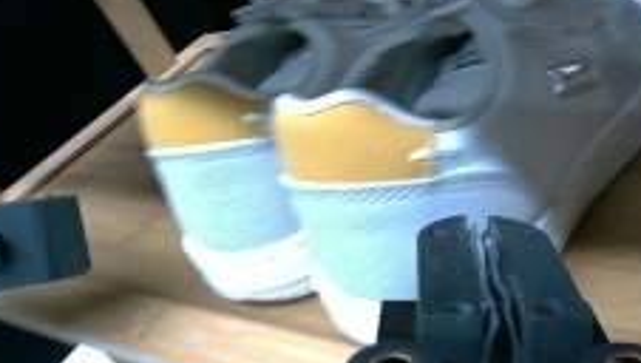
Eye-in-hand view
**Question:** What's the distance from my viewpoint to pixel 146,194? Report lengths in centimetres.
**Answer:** 29.2 cm

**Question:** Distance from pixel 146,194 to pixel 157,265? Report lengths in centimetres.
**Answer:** 6.1 cm

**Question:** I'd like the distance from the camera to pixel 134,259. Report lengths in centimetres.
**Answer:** 24.9 cm

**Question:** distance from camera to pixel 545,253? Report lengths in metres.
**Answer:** 0.085 m

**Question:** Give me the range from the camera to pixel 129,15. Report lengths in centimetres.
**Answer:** 39.6 cm

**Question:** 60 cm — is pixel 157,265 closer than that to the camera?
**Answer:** Yes

